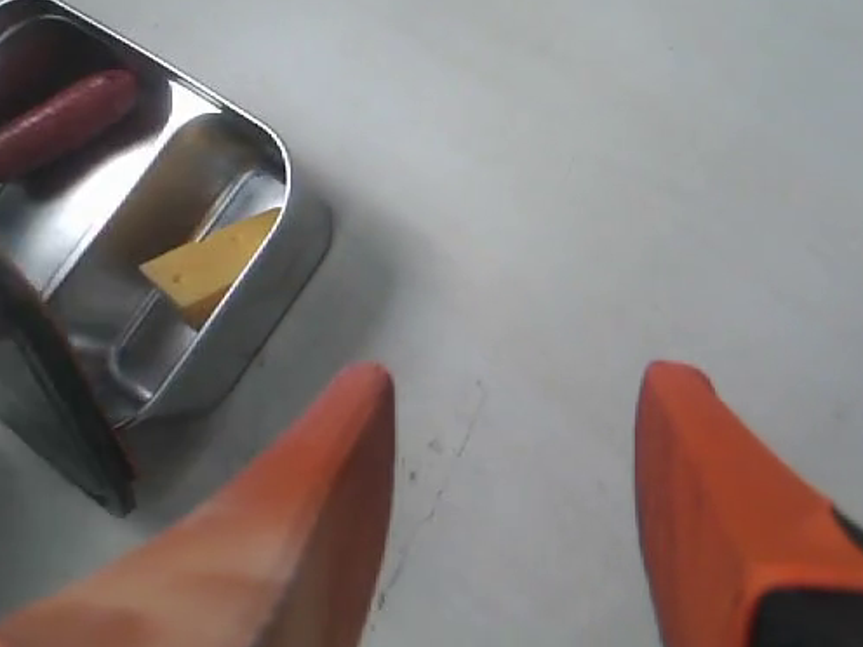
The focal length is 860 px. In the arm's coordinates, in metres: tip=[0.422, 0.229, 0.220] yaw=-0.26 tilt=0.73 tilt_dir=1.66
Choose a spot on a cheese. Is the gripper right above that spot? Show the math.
Cheese: pixel (213, 268)
Where the gripper would land: (690, 471)
Error right in the picture ≈ -0.199 m
Error up in the picture ≈ 0.083 m
Picture right, in the arm's axes = (cos(yaw), sin(yaw)) = (cos(-0.26), sin(-0.26)) = (0.966, -0.257)
Picture up, in the arm's axes = (-sin(yaw), cos(yaw)) = (0.257, 0.966)
Move = error right * picture right + error up * picture up = -0.199 * (0.966, -0.257) + 0.083 * (0.257, 0.966) = (-0.171, 0.131) m
Goal = tip + move = (0.422, 0.229) + (-0.171, 0.131) = (0.251, 0.360) m
Distance to move = sqrt((-0.171)^2 + 0.131^2) = 0.215 m
Lined up (within 0.02 m)? 0.215 >= 0.02, so no
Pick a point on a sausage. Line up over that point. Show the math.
Sausage: pixel (56, 122)
Where the gripper would land: (690, 471)
Error right in the picture ≈ -0.310 m
Error up in the picture ≈ 0.169 m
Picture right, in the arm's axes = (cos(yaw), sin(yaw)) = (cos(-0.26), sin(-0.26)) = (0.966, -0.257)
Picture up, in the arm's axes = (-sin(yaw), cos(yaw)) = (0.257, 0.966)
Move = error right * picture right + error up * picture up = -0.310 * (0.966, -0.257) + 0.169 * (0.257, 0.966) = (-0.256, 0.243) m
Goal = tip + move = (0.422, 0.229) + (-0.256, 0.243) = (0.166, 0.472) m
Distance to move = sqrt((-0.256)^2 + 0.243^2) = 0.353 m
Lined up before the move (within 0.02 m)? 0.353 >= 0.02, so no
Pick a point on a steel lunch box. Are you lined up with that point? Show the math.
Steel lunch box: pixel (293, 237)
Where the gripper would land: (690, 471)
Error right in the picture ≈ -0.168 m
Error up in the picture ≈ 0.098 m
Picture right, in the arm's axes = (cos(yaw), sin(yaw)) = (cos(-0.26), sin(-0.26)) = (0.966, -0.257)
Picture up, in the arm's axes = (-sin(yaw), cos(yaw)) = (0.257, 0.966)
Move = error right * picture right + error up * picture up = -0.168 * (0.966, -0.257) + 0.098 * (0.257, 0.966) = (-0.137, 0.138) m
Goal = tip + move = (0.422, 0.229) + (-0.137, 0.138) = (0.285, 0.367) m
Distance to move = sqrt((-0.137)^2 + 0.138^2) = 0.194 m
Lined up (within 0.02 m)? 0.194 >= 0.02, so no
